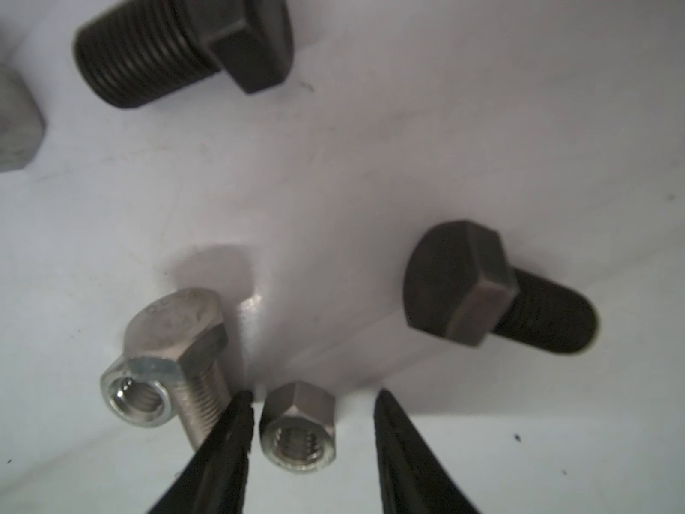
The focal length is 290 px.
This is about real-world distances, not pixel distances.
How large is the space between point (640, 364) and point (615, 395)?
0.012 meters

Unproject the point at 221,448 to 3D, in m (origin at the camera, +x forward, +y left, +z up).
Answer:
(0.068, 0.030, -0.043)

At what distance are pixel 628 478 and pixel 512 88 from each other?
0.415 ft

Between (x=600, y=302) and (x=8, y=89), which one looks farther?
(x=600, y=302)

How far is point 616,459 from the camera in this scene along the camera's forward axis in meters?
0.107

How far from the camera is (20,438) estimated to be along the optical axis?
10.9cm

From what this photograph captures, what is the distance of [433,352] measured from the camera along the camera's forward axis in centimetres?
9.2

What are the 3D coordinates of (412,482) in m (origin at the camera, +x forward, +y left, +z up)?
(0.066, -0.015, -0.046)

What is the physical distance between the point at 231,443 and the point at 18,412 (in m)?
0.106

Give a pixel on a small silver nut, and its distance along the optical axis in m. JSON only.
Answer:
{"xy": [296, 428], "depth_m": 0.086}

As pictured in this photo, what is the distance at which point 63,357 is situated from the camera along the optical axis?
3.65 inches

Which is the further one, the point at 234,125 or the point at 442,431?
the point at 442,431

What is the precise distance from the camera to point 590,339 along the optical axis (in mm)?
72

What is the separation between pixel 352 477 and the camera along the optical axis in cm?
11.3

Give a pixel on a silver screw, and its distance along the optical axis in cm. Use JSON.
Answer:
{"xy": [182, 356], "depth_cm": 6.3}

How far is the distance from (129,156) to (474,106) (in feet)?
0.279

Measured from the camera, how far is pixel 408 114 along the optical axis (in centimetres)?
6.7

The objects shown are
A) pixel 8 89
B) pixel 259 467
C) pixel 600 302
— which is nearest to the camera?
pixel 8 89

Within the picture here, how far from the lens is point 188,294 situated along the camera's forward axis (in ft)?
0.258
